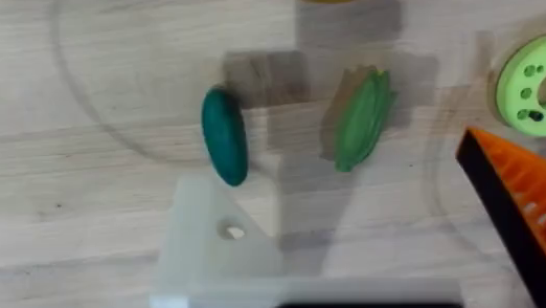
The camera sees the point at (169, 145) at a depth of 351 mm.
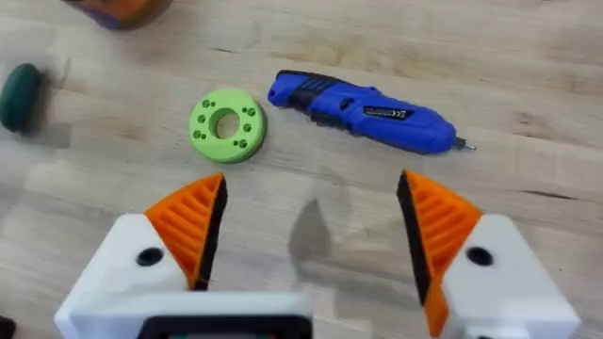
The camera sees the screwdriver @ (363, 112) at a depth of 358 mm.
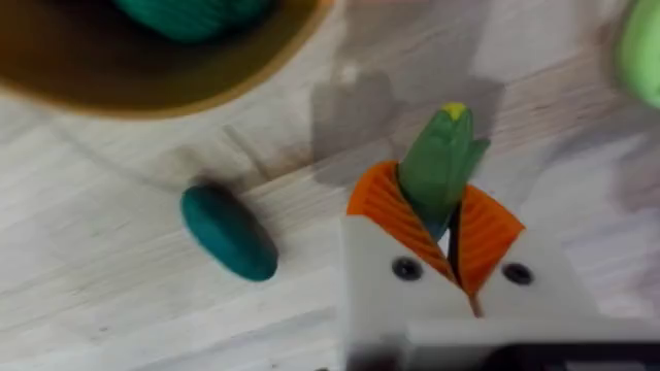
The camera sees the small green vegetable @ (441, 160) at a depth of 165 mm.
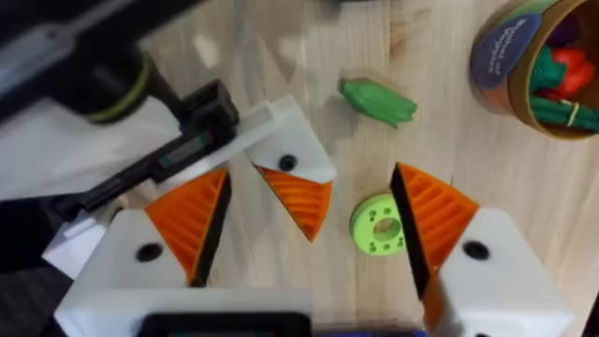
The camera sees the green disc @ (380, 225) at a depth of 463 mm.
